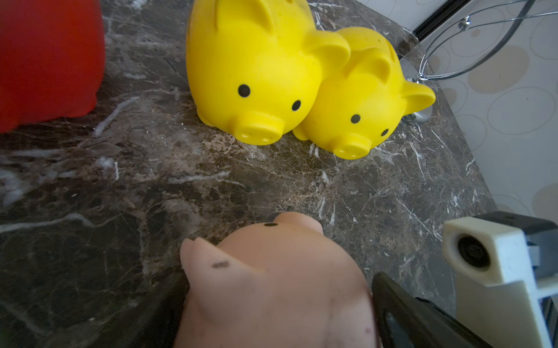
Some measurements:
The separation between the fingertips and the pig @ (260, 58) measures 0.11 metres.
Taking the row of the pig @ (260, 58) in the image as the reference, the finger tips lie below it.
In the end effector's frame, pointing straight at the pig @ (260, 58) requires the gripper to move up.
